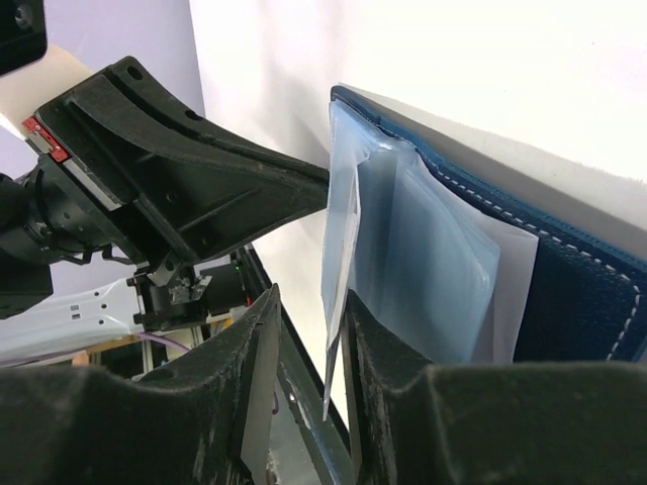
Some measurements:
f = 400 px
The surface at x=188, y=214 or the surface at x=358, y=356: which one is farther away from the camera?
surface at x=188, y=214
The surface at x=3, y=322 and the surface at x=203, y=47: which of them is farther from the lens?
surface at x=203, y=47
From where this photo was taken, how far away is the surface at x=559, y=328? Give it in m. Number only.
0.096
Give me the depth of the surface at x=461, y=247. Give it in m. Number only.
0.109
